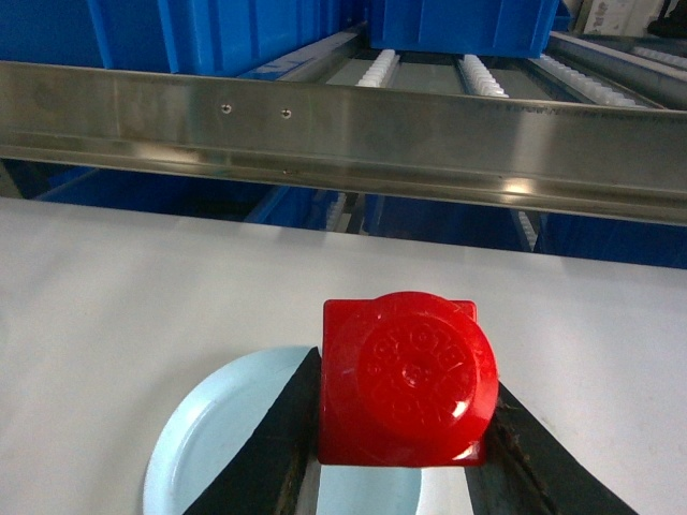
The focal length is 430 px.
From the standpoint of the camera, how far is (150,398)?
13.60 inches

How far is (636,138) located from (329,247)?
0.309 metres

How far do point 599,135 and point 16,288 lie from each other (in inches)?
22.68

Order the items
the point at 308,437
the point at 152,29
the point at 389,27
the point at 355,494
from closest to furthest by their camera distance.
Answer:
the point at 308,437
the point at 355,494
the point at 152,29
the point at 389,27

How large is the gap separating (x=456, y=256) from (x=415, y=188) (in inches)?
4.23

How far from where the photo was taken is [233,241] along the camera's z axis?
494mm

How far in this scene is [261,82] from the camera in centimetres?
37.5

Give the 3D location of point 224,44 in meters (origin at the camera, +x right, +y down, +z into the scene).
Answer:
(-0.121, -0.215, 0.409)

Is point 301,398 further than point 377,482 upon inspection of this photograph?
No

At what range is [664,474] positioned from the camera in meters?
0.308

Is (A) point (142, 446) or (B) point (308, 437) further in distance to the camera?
(A) point (142, 446)

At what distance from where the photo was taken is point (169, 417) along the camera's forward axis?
33.3 cm

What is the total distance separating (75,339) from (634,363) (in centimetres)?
50.8

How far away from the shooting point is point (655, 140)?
357mm

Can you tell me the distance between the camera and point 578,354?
15.25 inches

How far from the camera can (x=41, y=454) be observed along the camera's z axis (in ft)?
1.023

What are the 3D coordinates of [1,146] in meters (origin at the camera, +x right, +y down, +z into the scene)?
(-0.376, -0.130, 0.459)
